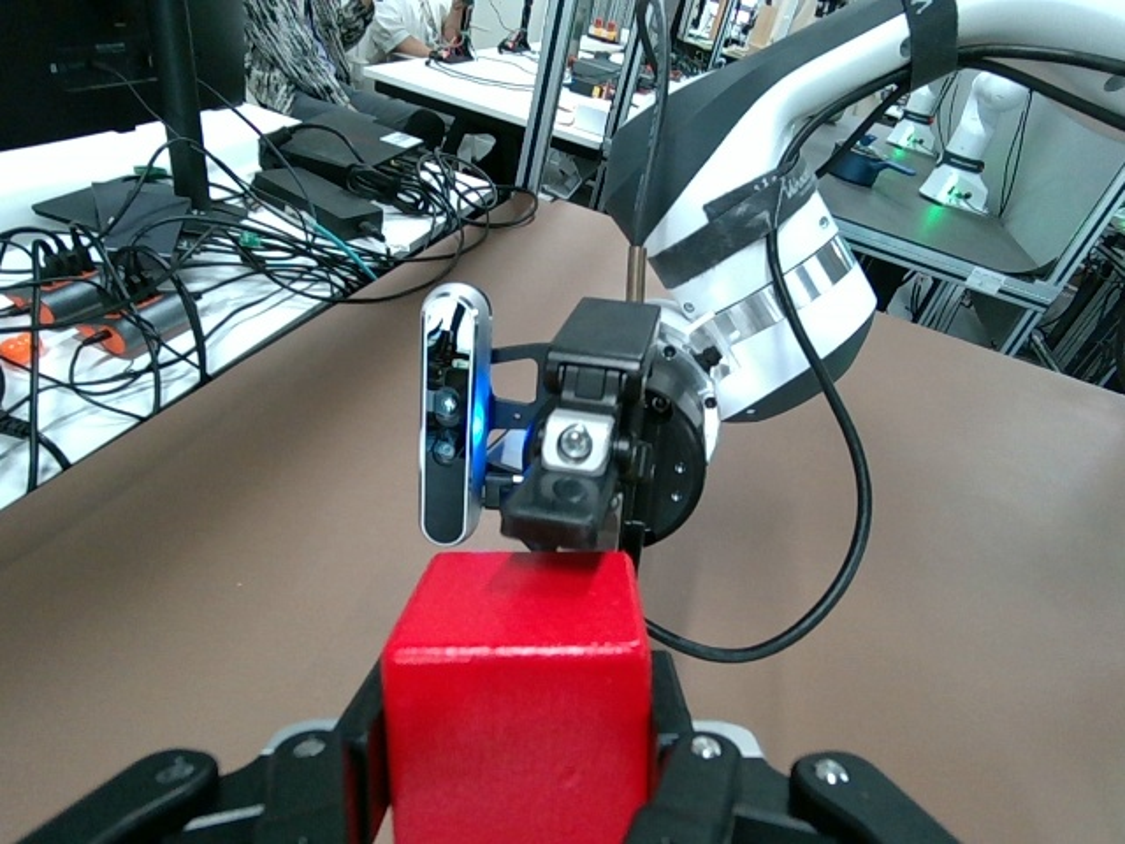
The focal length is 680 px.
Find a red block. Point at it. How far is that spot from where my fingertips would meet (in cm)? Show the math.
Where the fingertips would meet: pixel (525, 687), depth ~ 16.4 cm
Red block: pixel (517, 669), depth ~ 11.6 cm
Forward = object depth - fingertip depth = 11.6 - 16.4 = -4.8 cm
Right of the fingertips ~ 0.2 cm
Down from the fingertips ~ -2.1 cm
Distance = sqrt(forward**2 + right**2 + down**2) = sqrt((-4.8)**2 + 0.2**2 + (-2.1)**2) = 5.2 cm
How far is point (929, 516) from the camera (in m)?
0.739
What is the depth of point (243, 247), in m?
0.850
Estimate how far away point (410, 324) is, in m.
0.826
